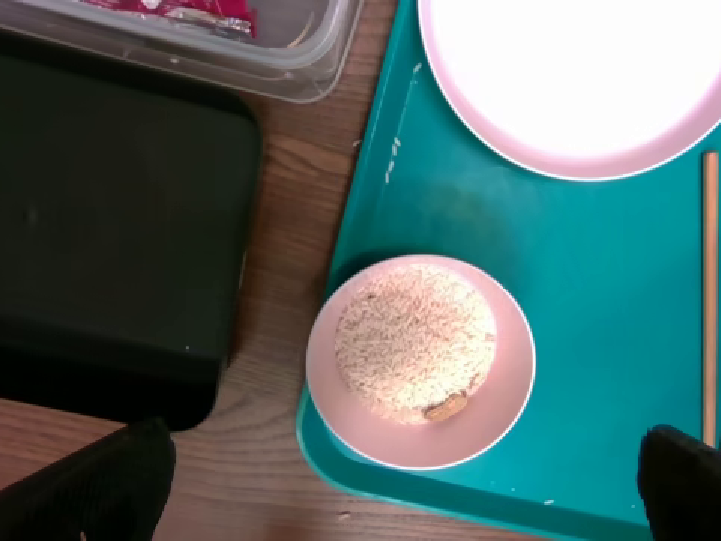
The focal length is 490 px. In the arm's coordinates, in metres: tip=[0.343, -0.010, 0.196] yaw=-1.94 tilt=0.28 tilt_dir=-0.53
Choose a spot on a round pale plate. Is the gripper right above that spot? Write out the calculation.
Round pale plate: at (592, 84)
Spot straight below the gripper: (392, 272)
Error right in the image: about 0.112 m
Error up in the image: about 0.106 m
Image right, in the arm's axes = (cos(yaw), sin(yaw)) = (cos(-1.94), sin(-1.94)) = (-0.361, -0.933)
Image up, in the arm's axes = (-sin(yaw), cos(yaw)) = (0.933, -0.361)
Move = error right * image right + error up * image up = 0.112 * (-0.361, -0.933) + 0.106 * (0.933, -0.361) = (0.058, -0.143) m
Target = tip + move = (0.343, -0.010) + (0.058, -0.143) = (0.401, -0.153) m
Length of the move = sqrt(0.058^2 + (-0.143)^2) = 0.154 m
Lined up (within 0.02 m)? 0.154 >= 0.02, so no
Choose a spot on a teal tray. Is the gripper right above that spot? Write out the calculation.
Teal tray: at (589, 247)
Spot straight below the gripper: (392, 272)
Error right in the image: about 0.119 m
Error up in the image: about 0.013 m
Image right, in the arm's axes = (cos(yaw), sin(yaw)) = (cos(-1.94), sin(-1.94)) = (-0.361, -0.933)
Image up, in the arm's axes = (-sin(yaw), cos(yaw)) = (0.933, -0.361)
Move = error right * image right + error up * image up = 0.119 * (-0.361, -0.933) + 0.013 * (0.933, -0.361) = (-0.031, -0.116) m
Target = tip + move = (0.343, -0.010) + (-0.031, -0.116) = (0.312, -0.126) m
Length of the move = sqrt((-0.031)^2 + (-0.116)^2) = 0.120 m
Lined up (within 0.02 m)? 0.120 >= 0.02, so no
